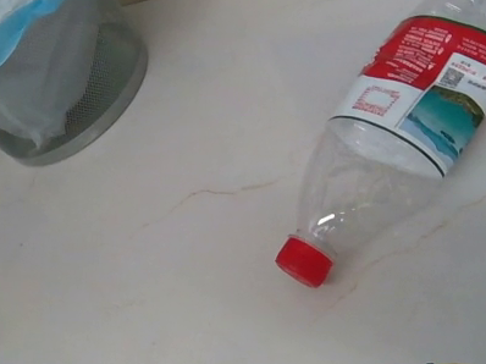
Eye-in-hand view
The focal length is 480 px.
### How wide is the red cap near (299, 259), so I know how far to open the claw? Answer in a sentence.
Edge to edge, the red cap near (299, 259) spans 30 mm.

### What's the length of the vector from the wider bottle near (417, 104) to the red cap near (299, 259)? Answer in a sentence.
Going straight from the wider bottle near (417, 104) to the red cap near (299, 259) covers 116 mm.

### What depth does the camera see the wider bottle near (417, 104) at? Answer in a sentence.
Along the camera's viewing axis, the wider bottle near (417, 104) is 285 mm out.

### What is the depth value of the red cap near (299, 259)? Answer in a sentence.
Relative to the camera, the red cap near (299, 259) sits at a depth of 283 mm.

